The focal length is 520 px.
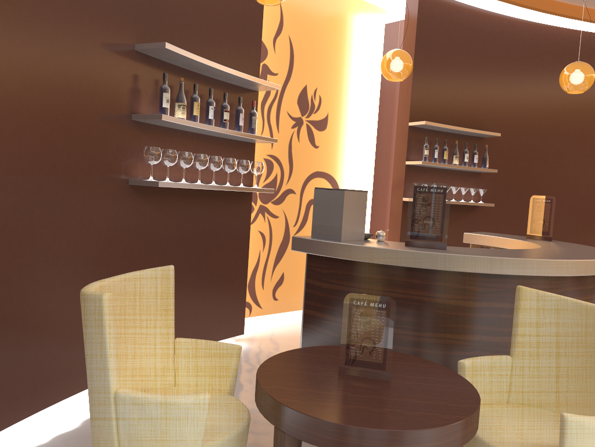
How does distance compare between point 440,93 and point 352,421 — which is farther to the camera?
point 440,93

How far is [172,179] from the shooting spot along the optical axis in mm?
3755

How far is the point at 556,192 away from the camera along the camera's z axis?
23.0 ft

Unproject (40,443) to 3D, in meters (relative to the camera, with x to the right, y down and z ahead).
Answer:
(-1.34, 1.15, 2.70)

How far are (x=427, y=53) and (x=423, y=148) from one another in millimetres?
1118

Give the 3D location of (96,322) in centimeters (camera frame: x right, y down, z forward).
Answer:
(-69, 34, 178)

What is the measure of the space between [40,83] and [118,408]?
1.77 meters

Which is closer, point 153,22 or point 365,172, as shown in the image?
point 153,22

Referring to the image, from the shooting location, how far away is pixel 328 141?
617cm

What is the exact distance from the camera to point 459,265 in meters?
3.01

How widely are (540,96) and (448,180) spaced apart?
184 cm

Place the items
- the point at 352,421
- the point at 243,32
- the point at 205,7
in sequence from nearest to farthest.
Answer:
the point at 352,421 → the point at 205,7 → the point at 243,32

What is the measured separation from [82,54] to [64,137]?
1.61 feet

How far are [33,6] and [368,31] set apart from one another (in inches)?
183

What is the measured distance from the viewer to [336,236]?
3387 millimetres

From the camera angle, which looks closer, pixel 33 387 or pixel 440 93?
pixel 33 387

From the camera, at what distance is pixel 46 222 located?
2.78 meters

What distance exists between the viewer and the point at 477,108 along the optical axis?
21.3ft

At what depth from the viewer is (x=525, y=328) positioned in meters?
2.49

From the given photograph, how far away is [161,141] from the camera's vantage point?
3.62 meters

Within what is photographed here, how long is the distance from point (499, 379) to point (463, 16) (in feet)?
16.8

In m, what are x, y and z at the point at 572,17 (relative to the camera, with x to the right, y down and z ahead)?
(3.52, -2.64, 6.61)

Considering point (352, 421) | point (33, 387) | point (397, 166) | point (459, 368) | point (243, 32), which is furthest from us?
point (397, 166)
